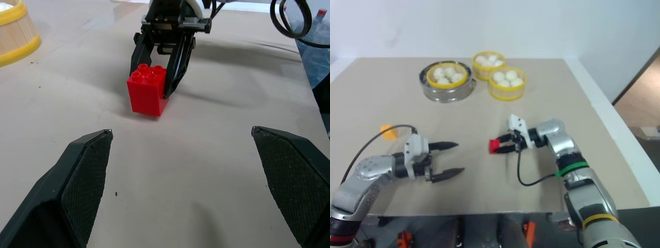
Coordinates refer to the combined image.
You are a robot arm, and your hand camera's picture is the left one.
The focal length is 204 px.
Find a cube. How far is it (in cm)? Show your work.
Position in the image: (148, 90)
Edge pixels: (145, 64), (149, 115)
Apparent size = √((149 - 145)² + (115 - 64)²) = 51 px
True size ≈ 5.1 cm
Depth = focal length × true size / apparent size = 204 × 5.1 / 51 = 20.4 cm
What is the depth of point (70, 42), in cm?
38.2
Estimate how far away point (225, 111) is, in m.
0.223
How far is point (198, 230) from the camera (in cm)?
13.7
